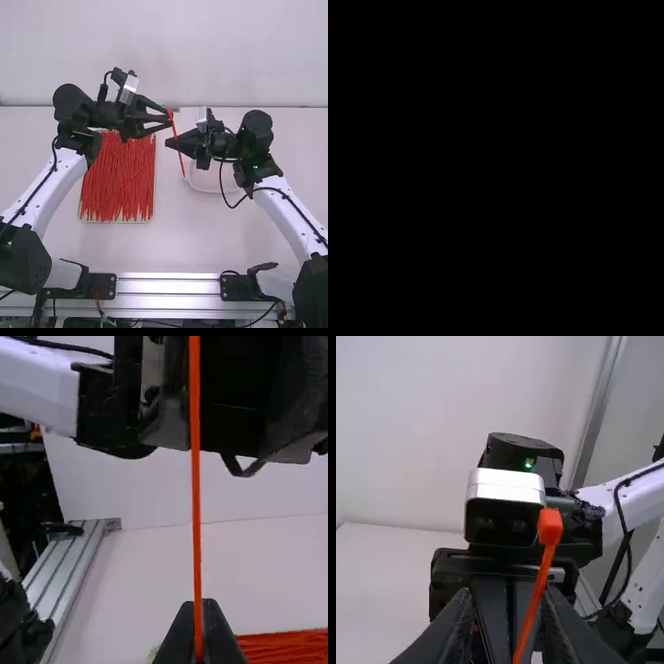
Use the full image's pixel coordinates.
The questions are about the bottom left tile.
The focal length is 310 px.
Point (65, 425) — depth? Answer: The z-distance from the camera to point (65, 425) is 23.4cm.
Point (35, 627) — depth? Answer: The z-distance from the camera to point (35, 627) is 52.1cm.
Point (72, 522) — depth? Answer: The z-distance from the camera to point (72, 522) is 89.6cm.
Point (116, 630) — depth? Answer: The z-distance from the camera to point (116, 630) is 57.0cm.
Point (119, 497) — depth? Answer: The z-distance from the camera to point (119, 497) is 86.7cm.
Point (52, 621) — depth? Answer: The z-distance from the camera to point (52, 621) is 55.0cm.
